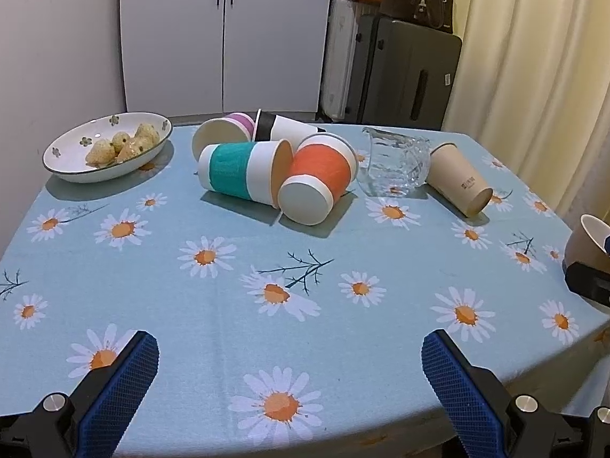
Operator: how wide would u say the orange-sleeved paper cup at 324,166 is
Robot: My estimate is 0.061 m.
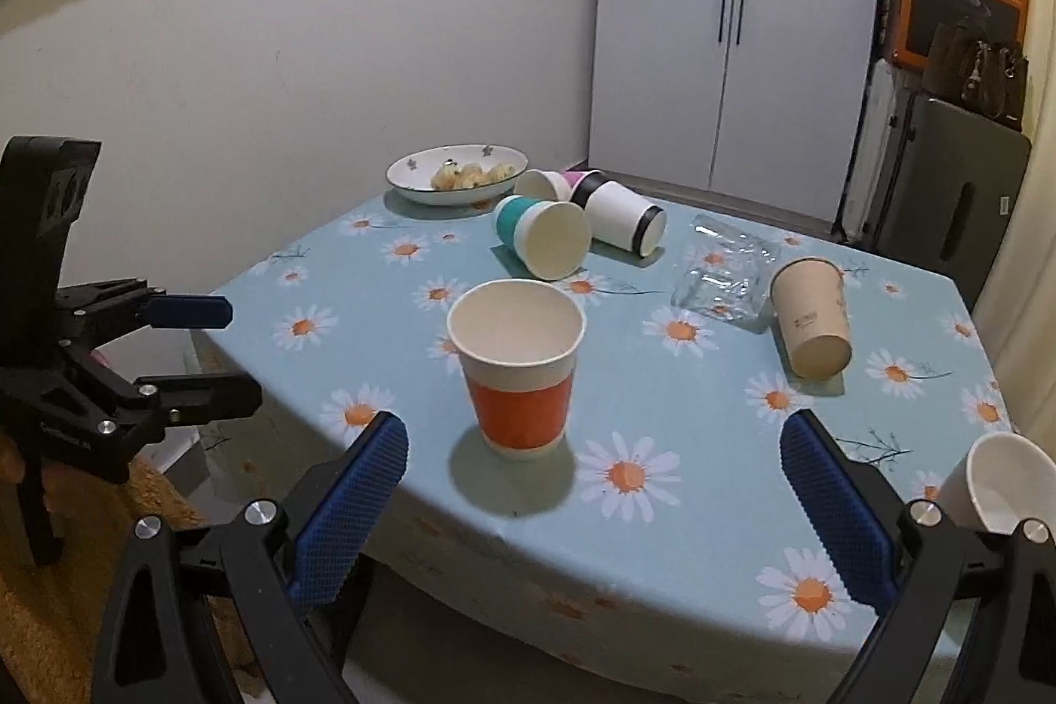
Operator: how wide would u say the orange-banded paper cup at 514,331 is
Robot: My estimate is 0.059 m.
